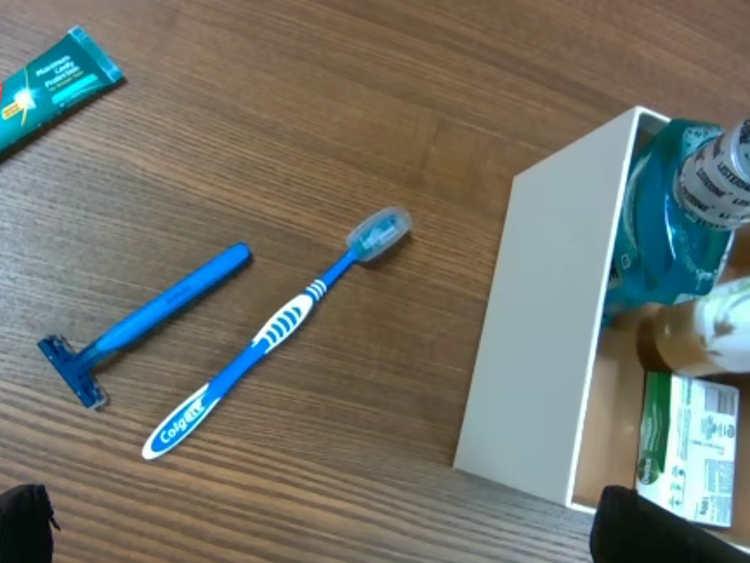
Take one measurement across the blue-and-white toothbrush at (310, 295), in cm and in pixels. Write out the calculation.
Physical span ≈ 18.5 cm
Endpoints: (143, 451), (403, 210)
Apparent span = √((403 - 143)² + (451 - 210)²) = 355 px
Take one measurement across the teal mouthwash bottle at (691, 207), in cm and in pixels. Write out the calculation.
Physical span ≈ 5.6 cm
Endpoints: (639, 154), (730, 247)
Apparent span = √((730 - 639)² + (247 - 154)²) = 130 px
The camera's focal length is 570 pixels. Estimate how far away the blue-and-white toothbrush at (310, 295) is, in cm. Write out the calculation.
Distance from the camera = focal length × physical span / apparent span = 570 × 18.5 / 355 = 29.7 cm
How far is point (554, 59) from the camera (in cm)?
37.4
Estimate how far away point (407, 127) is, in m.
0.341
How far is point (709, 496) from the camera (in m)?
0.330
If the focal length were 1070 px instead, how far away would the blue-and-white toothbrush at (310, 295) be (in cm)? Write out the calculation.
Distance from the camera = focal length × physical span / apparent span = 1070 × 18.5 / 355 = 55.8 cm
